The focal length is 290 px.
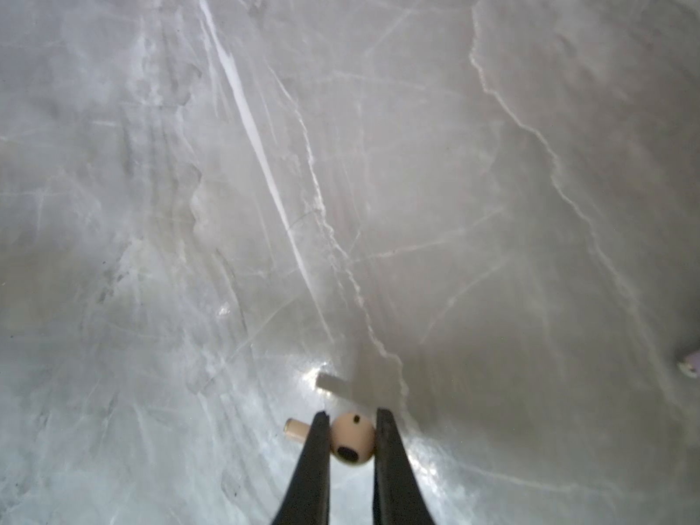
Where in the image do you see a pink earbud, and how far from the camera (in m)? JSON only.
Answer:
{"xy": [352, 441], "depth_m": 0.089}

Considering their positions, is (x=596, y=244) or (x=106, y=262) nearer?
(x=596, y=244)

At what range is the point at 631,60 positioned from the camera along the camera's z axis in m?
0.101

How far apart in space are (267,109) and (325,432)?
0.115 m

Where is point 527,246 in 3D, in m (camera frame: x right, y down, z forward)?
(0.064, -0.005, 0.108)

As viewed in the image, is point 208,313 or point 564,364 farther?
point 208,313

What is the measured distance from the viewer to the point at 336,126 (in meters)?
0.118

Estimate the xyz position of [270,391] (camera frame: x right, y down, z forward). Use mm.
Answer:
(-34, 51, 126)

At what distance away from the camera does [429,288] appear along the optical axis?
11.4 centimetres

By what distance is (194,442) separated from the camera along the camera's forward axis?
13.2 cm

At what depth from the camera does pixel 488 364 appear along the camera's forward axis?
4.38 inches

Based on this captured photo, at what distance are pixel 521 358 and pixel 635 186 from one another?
6.7cm

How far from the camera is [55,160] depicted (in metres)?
0.141

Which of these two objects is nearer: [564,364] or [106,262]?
[564,364]

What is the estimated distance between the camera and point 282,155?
0.400 ft

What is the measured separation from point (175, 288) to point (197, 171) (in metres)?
0.050

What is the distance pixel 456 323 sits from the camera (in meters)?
0.113

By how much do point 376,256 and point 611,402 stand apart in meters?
0.095
